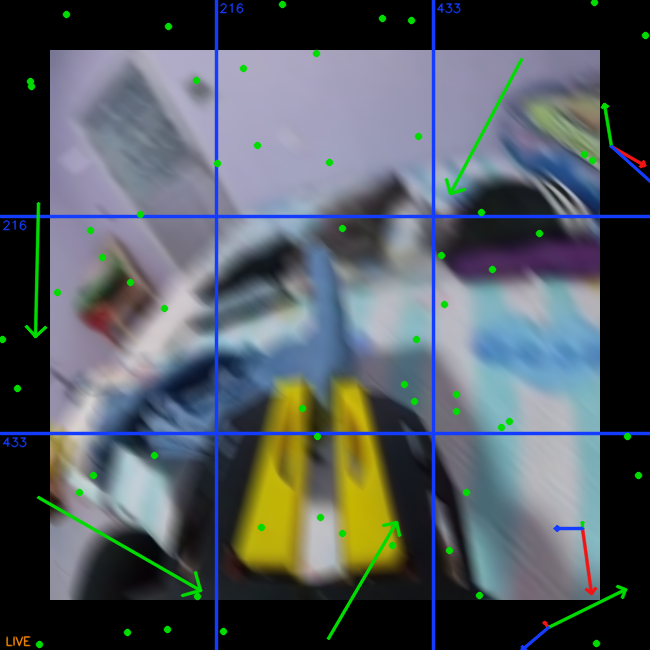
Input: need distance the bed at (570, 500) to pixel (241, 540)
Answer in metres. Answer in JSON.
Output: {"estimate_m": 0.350}
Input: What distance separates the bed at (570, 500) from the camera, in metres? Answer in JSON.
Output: {"estimate_m": 0.208}
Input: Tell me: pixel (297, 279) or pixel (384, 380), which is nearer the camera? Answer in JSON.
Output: {"estimate": "pixel (384, 380)"}
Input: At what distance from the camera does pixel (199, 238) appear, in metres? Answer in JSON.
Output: {"estimate_m": 1.896}
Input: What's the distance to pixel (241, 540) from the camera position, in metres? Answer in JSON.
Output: {"estimate_m": 0.053}
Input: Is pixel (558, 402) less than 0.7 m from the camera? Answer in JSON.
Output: {"estimate": true}
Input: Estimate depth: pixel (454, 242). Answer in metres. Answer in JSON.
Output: {"estimate_m": 0.549}
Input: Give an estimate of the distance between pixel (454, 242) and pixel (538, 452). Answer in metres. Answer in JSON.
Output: {"estimate_m": 0.417}
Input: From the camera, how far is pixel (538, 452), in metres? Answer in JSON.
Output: {"estimate_m": 0.266}
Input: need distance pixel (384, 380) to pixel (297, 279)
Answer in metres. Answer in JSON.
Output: {"estimate_m": 0.353}
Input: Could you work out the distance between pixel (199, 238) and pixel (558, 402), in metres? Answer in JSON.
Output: {"estimate_m": 2.088}
